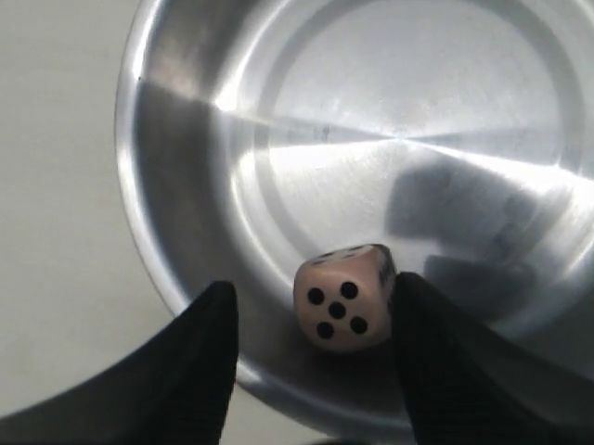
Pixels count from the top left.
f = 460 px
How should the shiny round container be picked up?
Grip it by the rim and keep it level

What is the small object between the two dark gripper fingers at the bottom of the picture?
A die with black dots

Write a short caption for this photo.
A gripper reaches for a die in a shiny metal bowl.

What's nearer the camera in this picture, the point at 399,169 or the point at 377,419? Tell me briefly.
The point at 377,419.

